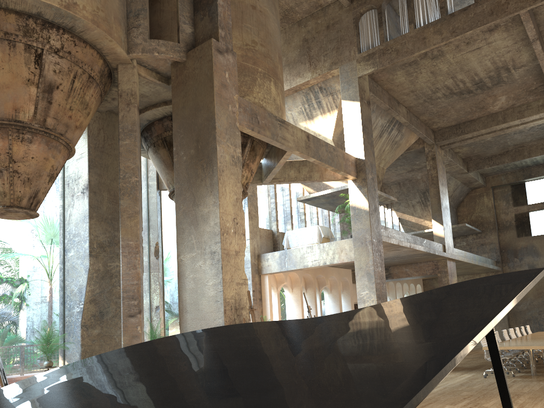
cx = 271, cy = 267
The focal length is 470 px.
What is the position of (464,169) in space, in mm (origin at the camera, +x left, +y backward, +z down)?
(-9799, -23757, -4956)

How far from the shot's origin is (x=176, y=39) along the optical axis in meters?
10.2

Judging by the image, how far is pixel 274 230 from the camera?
17.5 metres

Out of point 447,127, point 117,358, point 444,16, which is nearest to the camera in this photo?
point 117,358

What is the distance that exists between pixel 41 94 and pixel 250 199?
31.6ft

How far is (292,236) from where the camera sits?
54.0 ft

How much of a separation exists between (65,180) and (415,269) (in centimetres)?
1463

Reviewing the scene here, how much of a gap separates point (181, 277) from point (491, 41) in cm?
1181

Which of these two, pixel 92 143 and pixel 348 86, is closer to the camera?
pixel 92 143

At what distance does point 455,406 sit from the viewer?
7.88 meters

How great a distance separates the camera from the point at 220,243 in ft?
24.9

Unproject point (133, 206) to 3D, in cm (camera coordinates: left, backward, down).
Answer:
(240, -810, -104)

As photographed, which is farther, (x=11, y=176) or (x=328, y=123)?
(x=328, y=123)

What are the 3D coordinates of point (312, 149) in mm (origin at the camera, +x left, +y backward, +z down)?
(-1042, -11970, -3028)

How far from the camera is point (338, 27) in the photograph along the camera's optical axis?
1459 centimetres

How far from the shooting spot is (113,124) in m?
10.4

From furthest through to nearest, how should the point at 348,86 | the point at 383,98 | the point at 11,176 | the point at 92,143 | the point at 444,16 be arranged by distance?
the point at 383,98
the point at 348,86
the point at 444,16
the point at 92,143
the point at 11,176

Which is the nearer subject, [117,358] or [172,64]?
[117,358]

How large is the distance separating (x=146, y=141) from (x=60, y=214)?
27.9 meters

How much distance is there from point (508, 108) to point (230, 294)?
15.8 m

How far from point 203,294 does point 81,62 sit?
4348 mm

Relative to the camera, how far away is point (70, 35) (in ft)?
24.4

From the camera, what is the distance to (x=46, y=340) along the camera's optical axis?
363 inches
